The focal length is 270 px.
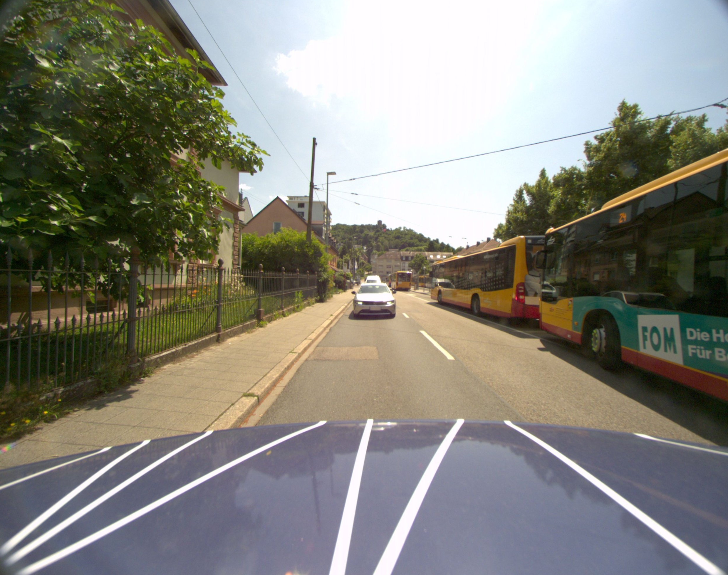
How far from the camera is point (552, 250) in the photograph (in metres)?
6.46

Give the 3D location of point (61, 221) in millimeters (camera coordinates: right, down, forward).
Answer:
(-3000, -655, 2736)

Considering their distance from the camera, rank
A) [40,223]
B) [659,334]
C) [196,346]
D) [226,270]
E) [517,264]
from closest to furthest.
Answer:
[40,223] < [659,334] < [196,346] < [517,264] < [226,270]

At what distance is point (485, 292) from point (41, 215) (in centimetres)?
1134

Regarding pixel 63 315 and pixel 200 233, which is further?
pixel 63 315

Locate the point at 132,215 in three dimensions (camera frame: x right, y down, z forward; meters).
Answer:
(-2.55, -0.79, 3.02)

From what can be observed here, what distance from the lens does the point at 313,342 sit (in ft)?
22.4

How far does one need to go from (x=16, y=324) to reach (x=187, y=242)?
13.3ft

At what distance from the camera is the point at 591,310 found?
4.79 metres

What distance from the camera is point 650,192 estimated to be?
140 inches

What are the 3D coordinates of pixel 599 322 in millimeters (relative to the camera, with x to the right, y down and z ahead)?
(4382, 643, 4866)

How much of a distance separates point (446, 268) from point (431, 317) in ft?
28.4

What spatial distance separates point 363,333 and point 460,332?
9.04 feet

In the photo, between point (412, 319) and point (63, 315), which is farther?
point (412, 319)

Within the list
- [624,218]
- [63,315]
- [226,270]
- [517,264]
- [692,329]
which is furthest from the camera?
[226,270]

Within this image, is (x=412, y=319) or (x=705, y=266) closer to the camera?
(x=705, y=266)

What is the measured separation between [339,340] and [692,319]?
636 cm

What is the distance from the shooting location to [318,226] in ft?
137

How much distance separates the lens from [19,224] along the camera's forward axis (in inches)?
99.4

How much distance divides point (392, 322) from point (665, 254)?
715 centimetres

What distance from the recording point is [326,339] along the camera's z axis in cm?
758

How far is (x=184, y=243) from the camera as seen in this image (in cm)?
367

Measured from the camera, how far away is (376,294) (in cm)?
1146
